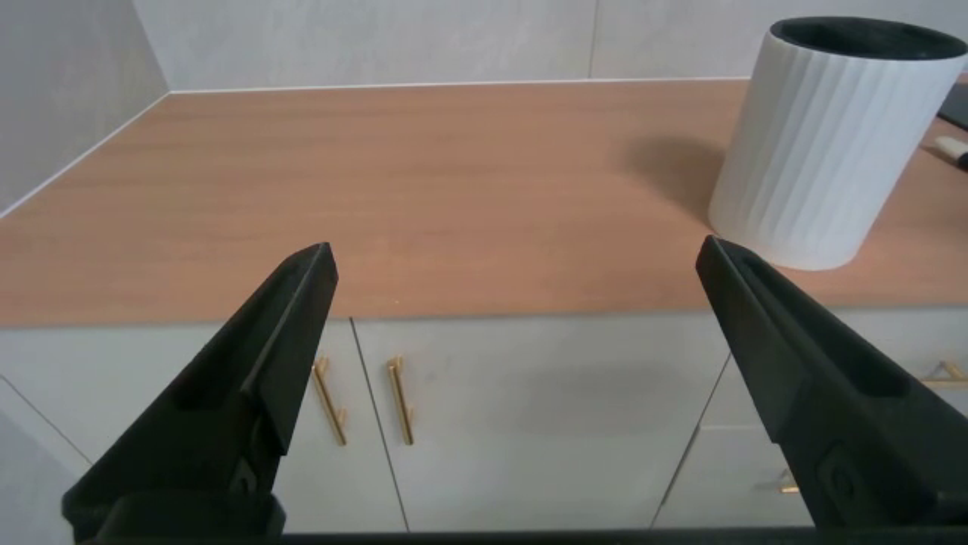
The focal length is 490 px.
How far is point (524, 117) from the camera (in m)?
0.773
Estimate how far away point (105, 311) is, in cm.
43.2
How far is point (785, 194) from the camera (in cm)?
43.9
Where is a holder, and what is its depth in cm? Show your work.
Position in the image: (832, 137)
Opposite edges: (749, 89), (902, 170)
Apparent size = sqrt((902 - 749)^2 + (170 - 89)^2) = 173 px
Physical size ≈ 14.0 cm
Distance = focal length * physical size / apparent size = 490 * 14.0 / 173 = 39.7 cm
